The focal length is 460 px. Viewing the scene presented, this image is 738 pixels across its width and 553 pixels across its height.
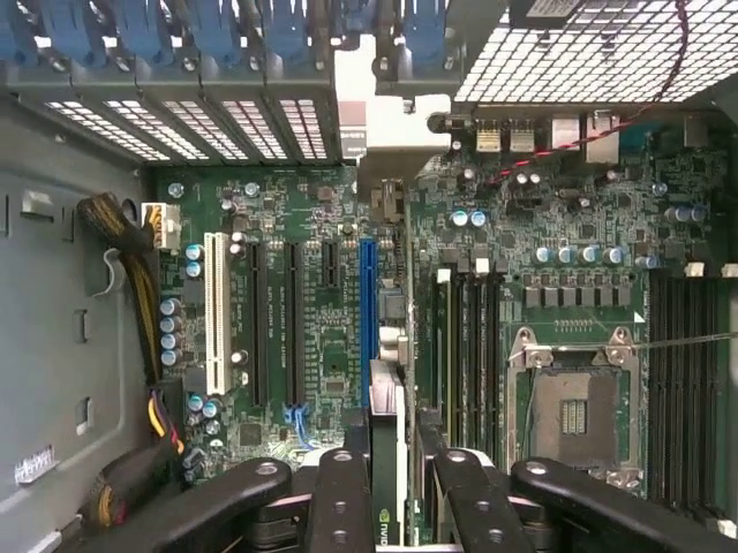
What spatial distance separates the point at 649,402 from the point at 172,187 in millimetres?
293

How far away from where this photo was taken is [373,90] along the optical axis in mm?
149

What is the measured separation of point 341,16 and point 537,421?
0.224m

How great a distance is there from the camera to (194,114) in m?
0.169

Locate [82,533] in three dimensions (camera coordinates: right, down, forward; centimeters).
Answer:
(-11.2, 9.9, 17.7)

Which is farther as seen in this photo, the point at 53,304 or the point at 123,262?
the point at 123,262

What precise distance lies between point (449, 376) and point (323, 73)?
171mm

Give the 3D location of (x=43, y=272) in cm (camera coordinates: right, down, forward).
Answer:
(-12.2, -0.4, 16.8)

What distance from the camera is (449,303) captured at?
0.248 metres

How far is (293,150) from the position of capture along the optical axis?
0.220 m

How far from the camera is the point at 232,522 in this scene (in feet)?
0.293

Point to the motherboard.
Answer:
(301, 347)

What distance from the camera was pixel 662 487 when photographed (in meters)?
0.256

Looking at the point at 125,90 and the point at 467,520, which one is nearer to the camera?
the point at 467,520

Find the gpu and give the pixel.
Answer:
(392,403)

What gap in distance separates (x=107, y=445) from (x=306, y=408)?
95 mm

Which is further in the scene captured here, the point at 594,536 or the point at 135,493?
the point at 135,493

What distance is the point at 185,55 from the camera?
138mm

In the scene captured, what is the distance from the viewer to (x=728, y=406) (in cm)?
25.8
